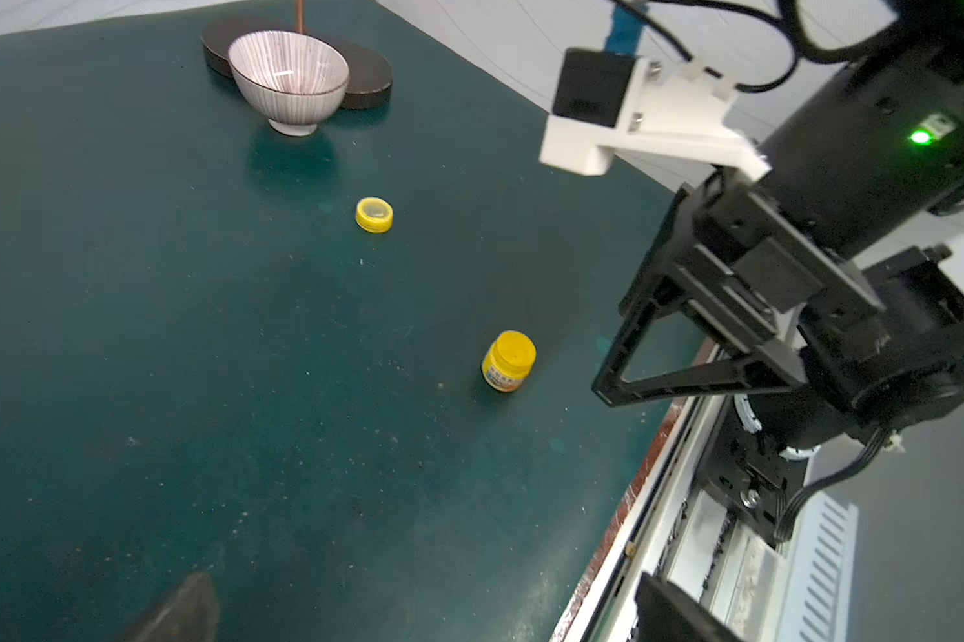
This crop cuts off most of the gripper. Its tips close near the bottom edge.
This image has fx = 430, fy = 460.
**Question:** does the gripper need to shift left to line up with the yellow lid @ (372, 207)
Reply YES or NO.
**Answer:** YES

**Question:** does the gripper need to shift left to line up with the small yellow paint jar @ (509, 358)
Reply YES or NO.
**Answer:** NO

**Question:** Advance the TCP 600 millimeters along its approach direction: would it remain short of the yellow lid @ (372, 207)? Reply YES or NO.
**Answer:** NO

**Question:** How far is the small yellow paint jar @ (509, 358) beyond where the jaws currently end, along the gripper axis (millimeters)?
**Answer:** 214

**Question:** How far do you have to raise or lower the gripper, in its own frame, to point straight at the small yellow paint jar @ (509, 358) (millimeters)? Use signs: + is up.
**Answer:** -52

